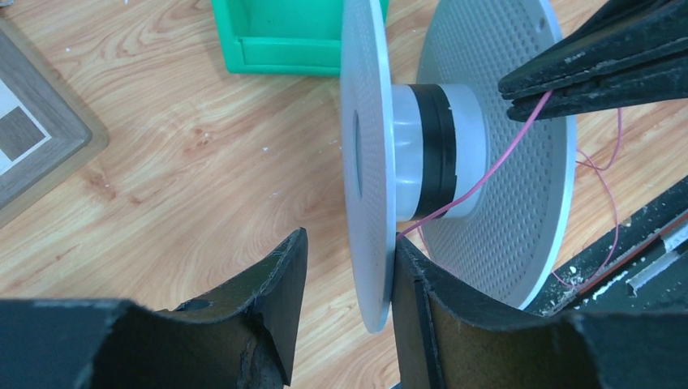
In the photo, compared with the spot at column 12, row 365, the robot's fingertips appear higher.
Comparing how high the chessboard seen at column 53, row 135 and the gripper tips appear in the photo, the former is higher.
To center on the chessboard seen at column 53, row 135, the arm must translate left.
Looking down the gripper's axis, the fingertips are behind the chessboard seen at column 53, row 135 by 4.8 inches.
